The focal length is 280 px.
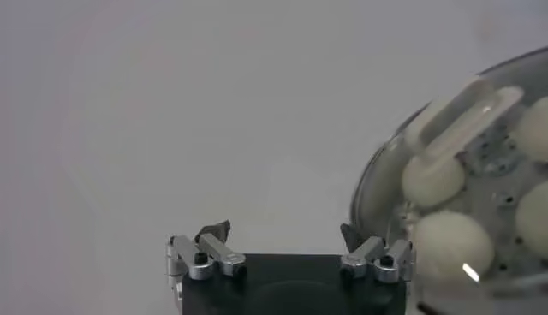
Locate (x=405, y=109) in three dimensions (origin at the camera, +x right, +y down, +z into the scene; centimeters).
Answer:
(26.9, -10.2, 57.9)

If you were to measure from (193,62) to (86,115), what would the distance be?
0.223 m

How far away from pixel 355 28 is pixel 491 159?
0.327 m

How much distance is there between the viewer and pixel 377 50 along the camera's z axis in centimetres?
54.3

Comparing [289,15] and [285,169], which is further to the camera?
[285,169]

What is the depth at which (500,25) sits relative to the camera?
21.85 inches

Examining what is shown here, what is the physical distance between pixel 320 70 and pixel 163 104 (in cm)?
30.7

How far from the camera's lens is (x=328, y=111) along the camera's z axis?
567 millimetres

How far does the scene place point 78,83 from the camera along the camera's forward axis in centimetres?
50.7

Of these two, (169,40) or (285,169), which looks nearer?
(169,40)

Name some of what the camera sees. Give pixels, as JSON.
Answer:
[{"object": "cover handle", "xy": [462, 115]}]

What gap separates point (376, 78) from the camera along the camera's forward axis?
1.832 feet

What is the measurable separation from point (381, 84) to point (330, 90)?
104 millimetres

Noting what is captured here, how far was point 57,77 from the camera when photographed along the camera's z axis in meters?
0.501

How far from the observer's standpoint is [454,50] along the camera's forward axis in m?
0.557

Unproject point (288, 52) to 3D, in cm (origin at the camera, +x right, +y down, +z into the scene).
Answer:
(2.4, -19.7, 52.4)

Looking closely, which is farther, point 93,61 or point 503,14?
point 503,14

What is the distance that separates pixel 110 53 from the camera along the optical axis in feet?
1.633
